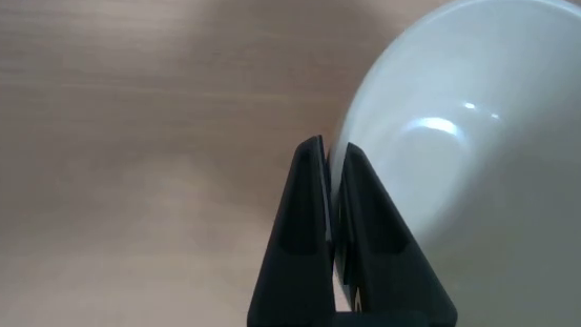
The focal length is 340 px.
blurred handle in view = N
viewer distance to the deep bowl at (494,131) = 17.2 centimetres
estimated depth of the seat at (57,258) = not in frame
the spot at pixel (492,197) camera depth = 17.7 centimetres
